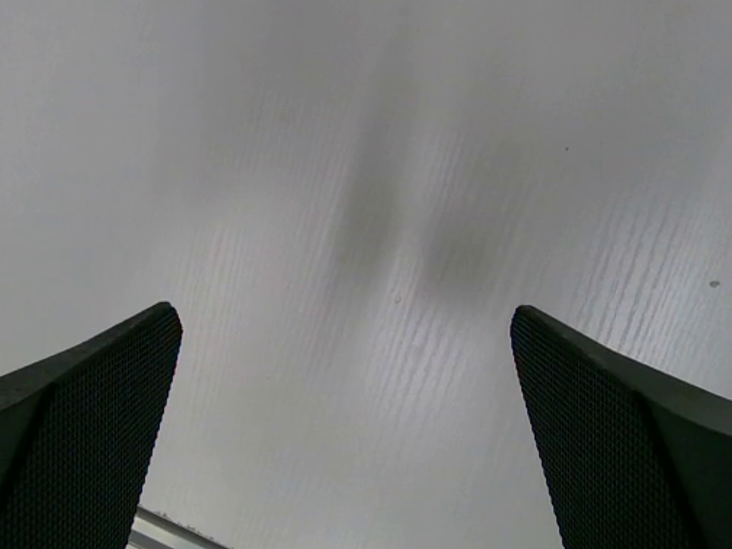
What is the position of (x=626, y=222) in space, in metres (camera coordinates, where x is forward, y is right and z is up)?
(0.248, 0.113, 0.023)

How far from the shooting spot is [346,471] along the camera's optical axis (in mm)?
296

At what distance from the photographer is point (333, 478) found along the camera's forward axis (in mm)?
298

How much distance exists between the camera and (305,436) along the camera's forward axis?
298mm

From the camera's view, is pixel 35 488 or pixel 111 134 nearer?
pixel 35 488

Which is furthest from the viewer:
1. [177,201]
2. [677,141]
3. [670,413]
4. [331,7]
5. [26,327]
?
[26,327]

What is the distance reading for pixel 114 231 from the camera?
0.998 ft

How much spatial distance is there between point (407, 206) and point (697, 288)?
0.427ft

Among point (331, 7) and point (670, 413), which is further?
point (331, 7)

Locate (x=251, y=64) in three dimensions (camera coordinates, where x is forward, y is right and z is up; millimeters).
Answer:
(273, -56, 103)

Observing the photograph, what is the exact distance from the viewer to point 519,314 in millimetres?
149

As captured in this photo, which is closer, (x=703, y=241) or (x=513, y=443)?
(x=703, y=241)

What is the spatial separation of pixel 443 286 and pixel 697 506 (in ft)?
0.654

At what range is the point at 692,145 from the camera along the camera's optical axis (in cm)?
23.7

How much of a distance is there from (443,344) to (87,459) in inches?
7.67

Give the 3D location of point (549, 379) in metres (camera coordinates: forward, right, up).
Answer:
(0.123, 0.039, -0.022)

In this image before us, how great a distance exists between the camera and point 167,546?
1.069 feet

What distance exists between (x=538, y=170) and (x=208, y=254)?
0.168 meters

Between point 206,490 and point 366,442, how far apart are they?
0.321 feet

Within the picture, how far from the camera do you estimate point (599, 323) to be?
25.7cm

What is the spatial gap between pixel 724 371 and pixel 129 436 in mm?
242

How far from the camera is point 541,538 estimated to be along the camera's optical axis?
0.278m

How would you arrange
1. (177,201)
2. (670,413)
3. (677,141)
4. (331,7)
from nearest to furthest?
(670,413)
(677,141)
(331,7)
(177,201)
